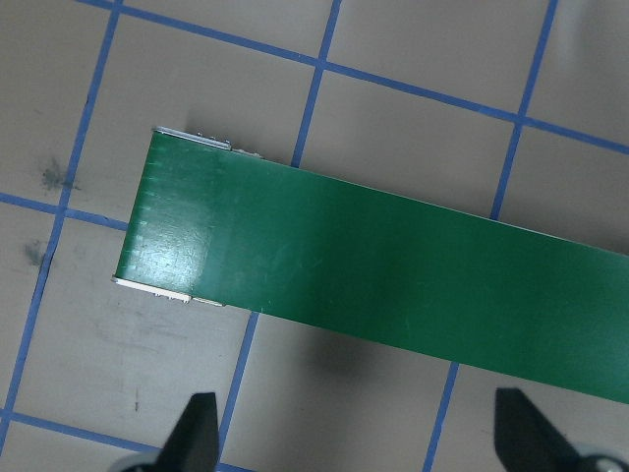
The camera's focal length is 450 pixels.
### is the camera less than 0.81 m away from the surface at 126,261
yes

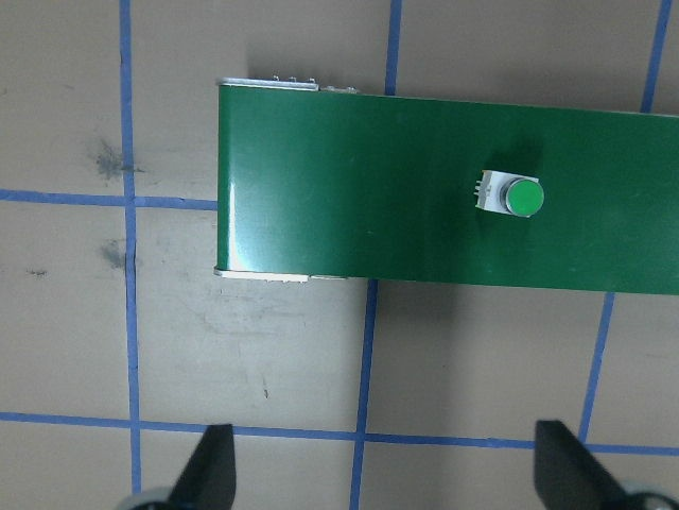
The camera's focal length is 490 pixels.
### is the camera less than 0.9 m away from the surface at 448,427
yes

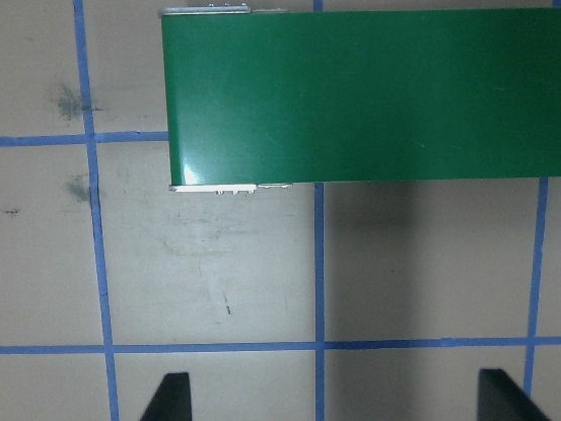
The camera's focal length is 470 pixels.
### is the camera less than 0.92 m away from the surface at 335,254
yes

